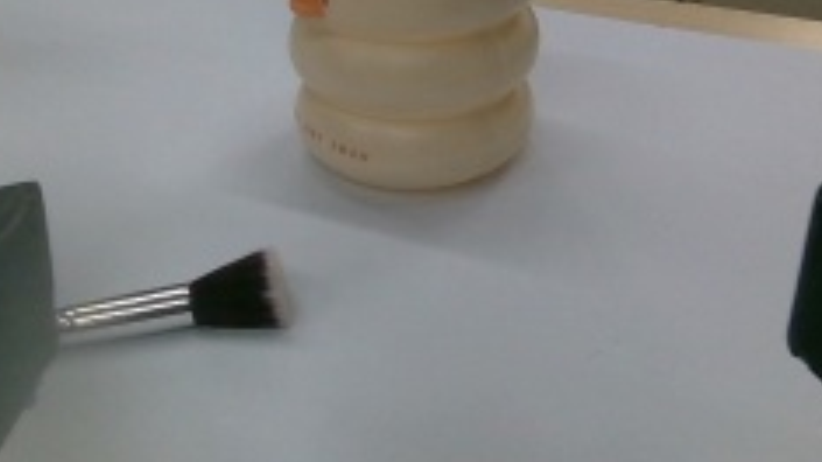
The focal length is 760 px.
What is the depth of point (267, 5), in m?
0.499
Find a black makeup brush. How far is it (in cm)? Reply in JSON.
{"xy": [208, 295], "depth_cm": 24.1}
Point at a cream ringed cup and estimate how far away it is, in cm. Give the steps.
Pixel: (417, 36)
Endpoints: (292, 43), (536, 43)
Size in the image = 536 - 292 = 244 px
Physical size ~ 9.4 cm
Depth = focal length * physical size / size in the image = 760 * 9.4 / 244 = 29.3 cm
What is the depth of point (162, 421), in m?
0.215
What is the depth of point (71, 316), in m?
0.239
